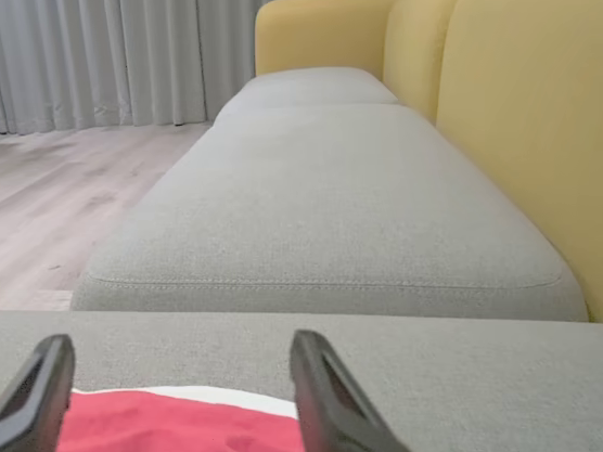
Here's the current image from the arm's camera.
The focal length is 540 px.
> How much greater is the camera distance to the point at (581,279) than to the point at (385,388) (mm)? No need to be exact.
321 millimetres
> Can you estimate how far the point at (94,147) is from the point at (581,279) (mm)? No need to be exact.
2832 millimetres
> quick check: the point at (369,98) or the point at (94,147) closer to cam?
the point at (369,98)
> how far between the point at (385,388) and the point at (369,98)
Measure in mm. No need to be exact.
1439 millimetres
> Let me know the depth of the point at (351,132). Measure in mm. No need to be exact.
1115 millimetres
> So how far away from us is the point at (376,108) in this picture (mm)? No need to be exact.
1417 millimetres
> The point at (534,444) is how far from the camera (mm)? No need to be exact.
284 millimetres
